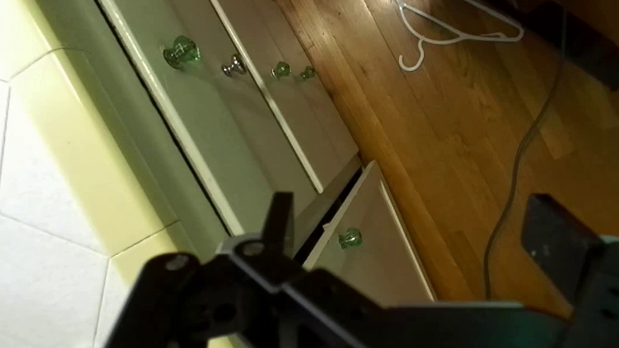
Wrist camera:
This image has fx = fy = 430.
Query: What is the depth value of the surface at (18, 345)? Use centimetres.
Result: 39.1
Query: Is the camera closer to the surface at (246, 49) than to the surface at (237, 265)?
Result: nope
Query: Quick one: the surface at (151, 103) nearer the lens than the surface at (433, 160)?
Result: yep
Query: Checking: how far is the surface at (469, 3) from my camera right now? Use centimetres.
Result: 104.5
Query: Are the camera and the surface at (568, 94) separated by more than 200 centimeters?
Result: nope
